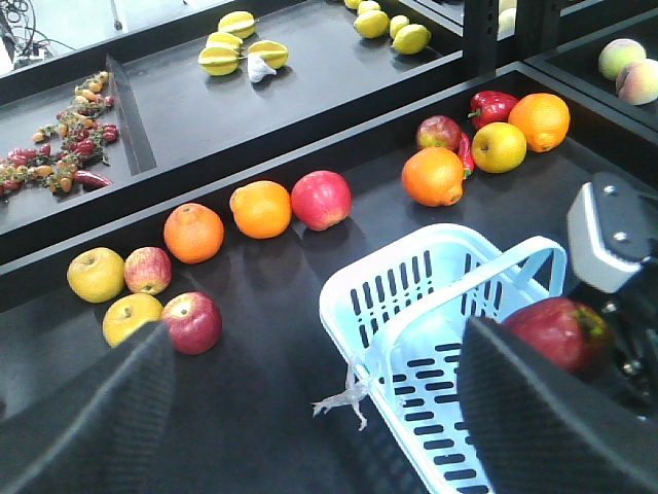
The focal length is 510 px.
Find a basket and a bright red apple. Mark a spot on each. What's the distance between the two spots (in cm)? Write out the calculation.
Basket: pixel (389, 304), depth ≈ 60.0 cm
Bright red apple: pixel (321, 196), depth ≈ 75.8 cm
Offset across the image ≈ 15.8 cm
Depth offset = 75.8 - 60.0 = 15.8 cm
Distance = sqrt(offset across the image^2 + depth offset^2) = sqrt(15.8^2 + 15.8^2) = 22.3 cm
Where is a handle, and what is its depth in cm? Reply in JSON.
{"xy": [536, 249], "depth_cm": 40.7}
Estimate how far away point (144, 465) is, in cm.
10.6
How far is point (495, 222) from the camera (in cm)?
76.2
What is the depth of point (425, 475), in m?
0.39
